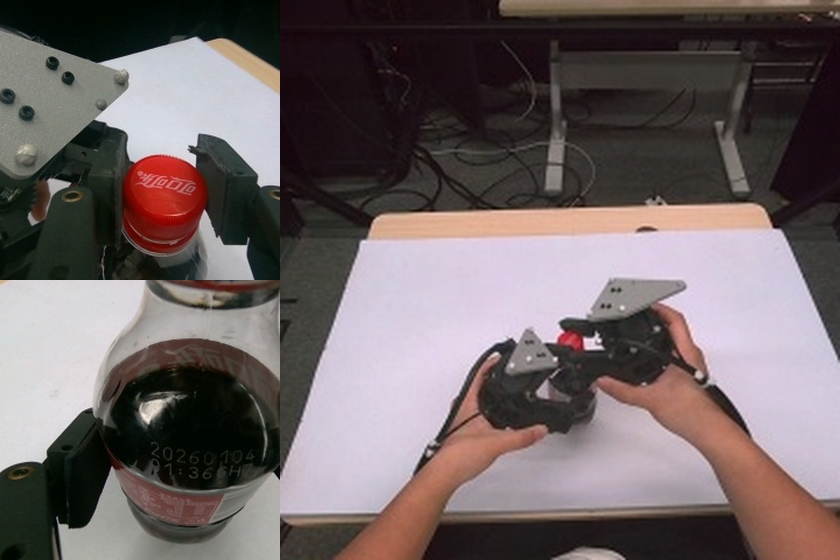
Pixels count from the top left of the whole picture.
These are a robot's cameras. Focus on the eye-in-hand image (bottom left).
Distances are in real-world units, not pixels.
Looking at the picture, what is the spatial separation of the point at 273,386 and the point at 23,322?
0.338 metres

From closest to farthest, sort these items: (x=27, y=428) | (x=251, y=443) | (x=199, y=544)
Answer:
(x=251, y=443)
(x=199, y=544)
(x=27, y=428)

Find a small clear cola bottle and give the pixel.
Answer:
(199, 425)

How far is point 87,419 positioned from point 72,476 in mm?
26

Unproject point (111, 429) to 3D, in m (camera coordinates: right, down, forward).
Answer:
(-0.008, 0.003, 0.078)

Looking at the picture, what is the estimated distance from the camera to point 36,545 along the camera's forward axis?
0.174ft

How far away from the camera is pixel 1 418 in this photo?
0.251 meters

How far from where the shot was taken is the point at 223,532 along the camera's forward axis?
0.180 m

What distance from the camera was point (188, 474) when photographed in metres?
0.068

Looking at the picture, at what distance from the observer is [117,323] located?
0.323 metres

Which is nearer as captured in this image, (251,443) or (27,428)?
(251,443)

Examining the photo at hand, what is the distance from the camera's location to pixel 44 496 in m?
0.067

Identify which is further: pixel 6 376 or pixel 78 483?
pixel 6 376

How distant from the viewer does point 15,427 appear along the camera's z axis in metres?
0.244

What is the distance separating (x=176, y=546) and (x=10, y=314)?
33.6 cm

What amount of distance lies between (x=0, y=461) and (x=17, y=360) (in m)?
0.121

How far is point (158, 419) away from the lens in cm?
6.8

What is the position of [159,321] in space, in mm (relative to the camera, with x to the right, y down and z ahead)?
(5, -25, 64)
